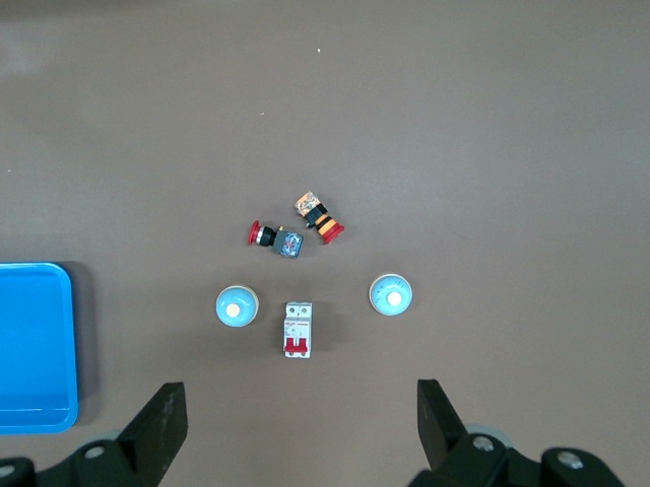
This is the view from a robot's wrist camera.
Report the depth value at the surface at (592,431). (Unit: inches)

About 24.0 inches.

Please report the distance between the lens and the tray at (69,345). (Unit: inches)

About 23.1 inches.

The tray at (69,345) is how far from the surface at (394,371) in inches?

About 19.5 inches.

